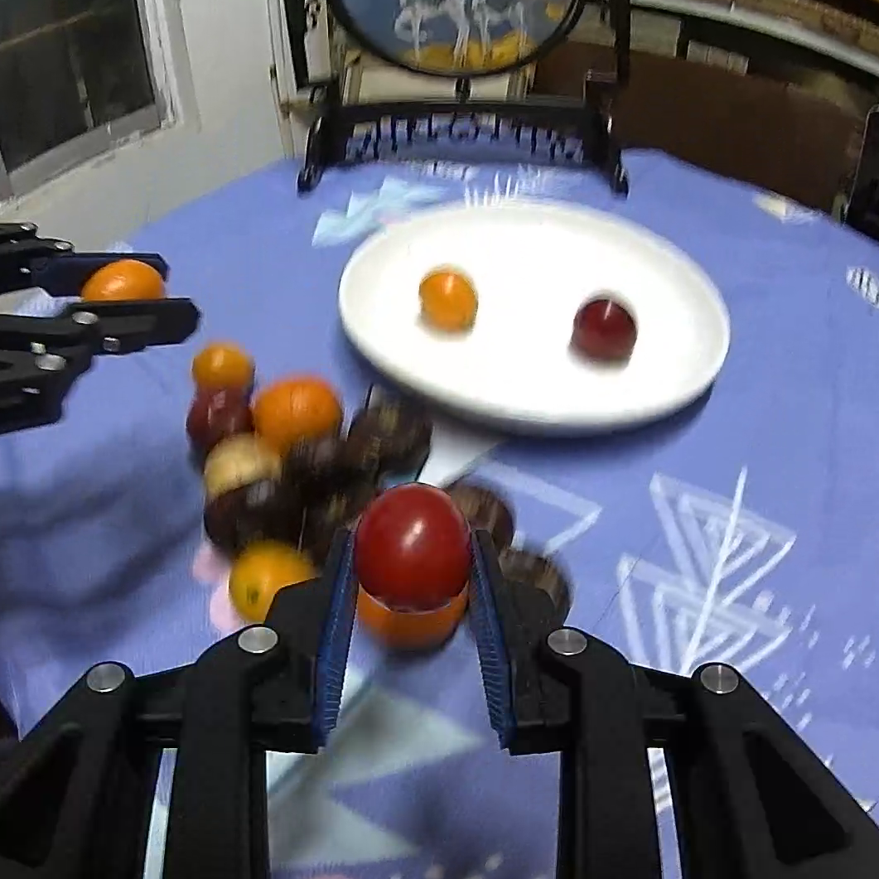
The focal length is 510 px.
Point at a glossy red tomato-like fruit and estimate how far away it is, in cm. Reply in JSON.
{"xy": [412, 538], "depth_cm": 10.6}
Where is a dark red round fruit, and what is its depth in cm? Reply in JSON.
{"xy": [601, 328], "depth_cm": 27.5}
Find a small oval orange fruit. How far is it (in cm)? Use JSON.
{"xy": [127, 279], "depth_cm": 16.2}
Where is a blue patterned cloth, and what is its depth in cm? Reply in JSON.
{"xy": [813, 530], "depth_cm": 20.1}
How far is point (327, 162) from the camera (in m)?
0.598
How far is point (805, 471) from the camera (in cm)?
22.7
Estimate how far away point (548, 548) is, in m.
0.216
